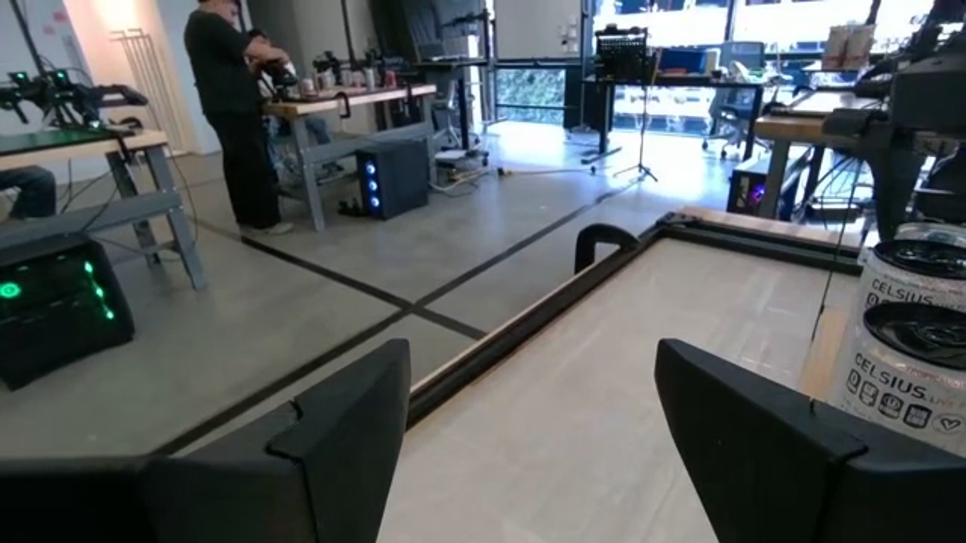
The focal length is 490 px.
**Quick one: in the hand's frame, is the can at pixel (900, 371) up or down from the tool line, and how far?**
down by 0.051 m

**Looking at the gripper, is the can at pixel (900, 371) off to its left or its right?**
right

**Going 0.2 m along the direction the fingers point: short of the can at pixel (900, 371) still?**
nope

